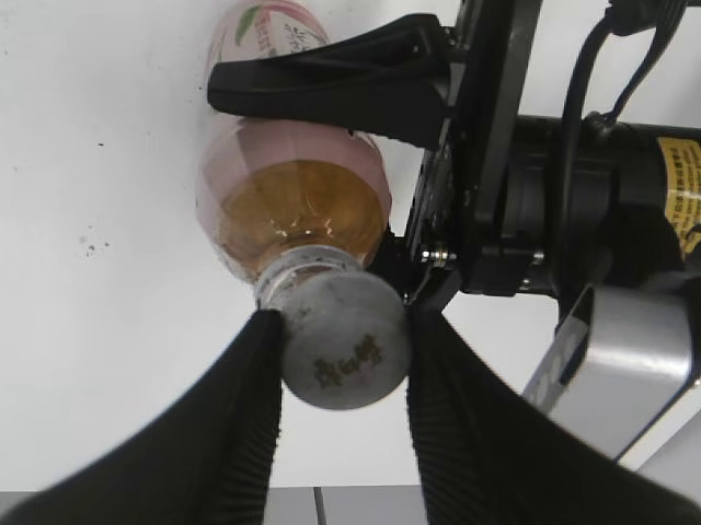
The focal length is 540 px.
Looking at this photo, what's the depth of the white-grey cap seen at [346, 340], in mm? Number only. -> 110
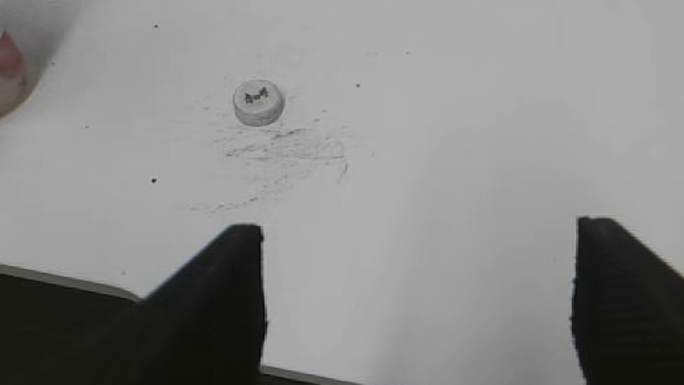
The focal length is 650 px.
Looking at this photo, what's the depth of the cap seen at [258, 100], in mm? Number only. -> 417
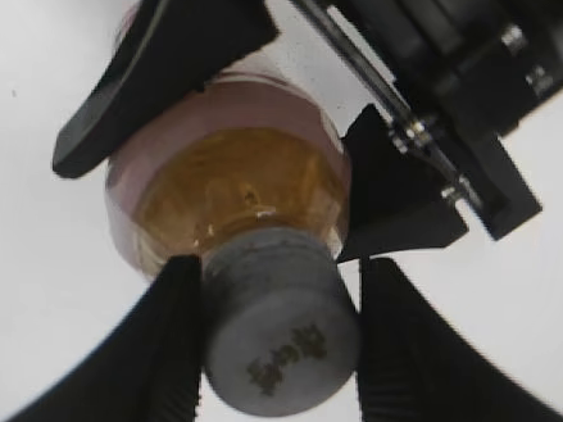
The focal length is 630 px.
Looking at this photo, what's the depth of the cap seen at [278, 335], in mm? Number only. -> 106
